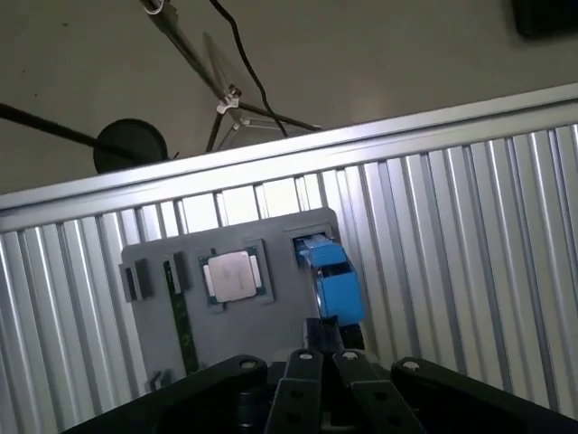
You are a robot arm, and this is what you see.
The spot at pixel [444, 123] appears at a camera distance of 34.4 centimeters.
The estimated depth of the spot at pixel [275, 307] from the camera is 33.3 centimeters.
Comparing how far the spot at pixel [377, 232] and the spot at pixel [440, 48] are from the camera, the farther is the spot at pixel [440, 48].
